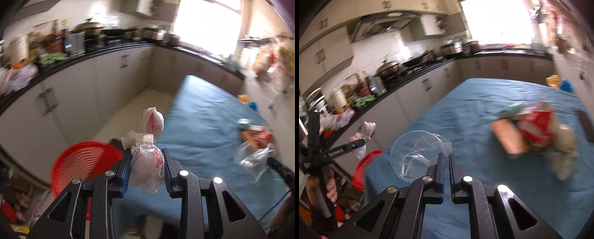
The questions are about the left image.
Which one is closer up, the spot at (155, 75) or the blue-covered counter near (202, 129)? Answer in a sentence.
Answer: Pretty sure it's the blue-covered counter near (202, 129).
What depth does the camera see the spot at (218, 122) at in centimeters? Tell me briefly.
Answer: Maybe 32.2 centimetres.
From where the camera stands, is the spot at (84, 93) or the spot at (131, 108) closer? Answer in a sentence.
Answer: The spot at (84, 93) is nearer.
